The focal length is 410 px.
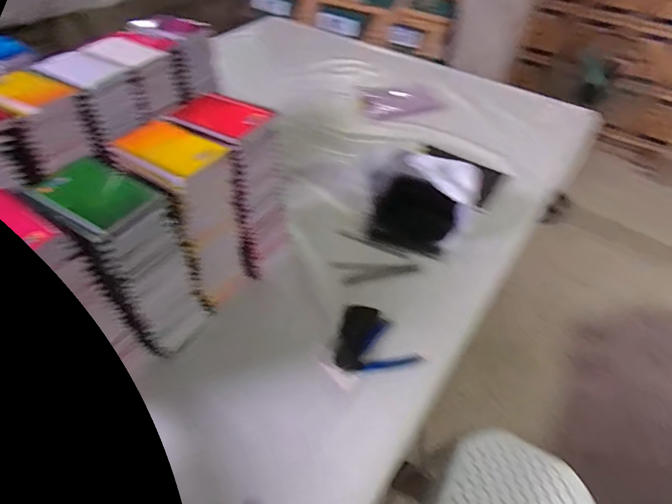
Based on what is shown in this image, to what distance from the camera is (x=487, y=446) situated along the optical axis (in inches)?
29.92

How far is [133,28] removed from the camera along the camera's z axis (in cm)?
68.1

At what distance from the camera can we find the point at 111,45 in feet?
2.13

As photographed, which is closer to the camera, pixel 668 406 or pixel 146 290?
pixel 146 290

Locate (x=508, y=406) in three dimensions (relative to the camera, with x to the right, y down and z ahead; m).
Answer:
(0.583, 0.523, 1.401)

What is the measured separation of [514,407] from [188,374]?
1181 millimetres

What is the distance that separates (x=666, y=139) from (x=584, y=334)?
1402 mm

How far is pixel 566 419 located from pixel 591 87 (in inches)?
47.81

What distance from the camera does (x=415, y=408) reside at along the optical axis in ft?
1.91

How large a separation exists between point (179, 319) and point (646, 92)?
2591 mm

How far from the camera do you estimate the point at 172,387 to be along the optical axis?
0.60 m

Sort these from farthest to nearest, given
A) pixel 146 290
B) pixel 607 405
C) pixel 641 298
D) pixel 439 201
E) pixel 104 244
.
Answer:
pixel 641 298 → pixel 607 405 → pixel 439 201 → pixel 146 290 → pixel 104 244

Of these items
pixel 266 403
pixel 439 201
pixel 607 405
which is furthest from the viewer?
pixel 607 405

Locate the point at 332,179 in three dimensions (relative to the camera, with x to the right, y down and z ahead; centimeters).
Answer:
(-0.7, -16.6, 94.8)

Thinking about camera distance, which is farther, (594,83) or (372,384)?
(594,83)

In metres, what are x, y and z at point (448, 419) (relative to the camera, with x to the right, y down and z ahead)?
(0.387, 0.575, 1.427)

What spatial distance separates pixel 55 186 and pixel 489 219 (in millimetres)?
690

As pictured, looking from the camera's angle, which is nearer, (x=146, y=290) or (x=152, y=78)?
(x=146, y=290)

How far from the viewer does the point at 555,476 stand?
0.73m

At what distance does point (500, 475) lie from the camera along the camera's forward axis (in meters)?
0.73

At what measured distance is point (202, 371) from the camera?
0.61 metres

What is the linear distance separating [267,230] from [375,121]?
0.55 meters

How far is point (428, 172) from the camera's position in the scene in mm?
745
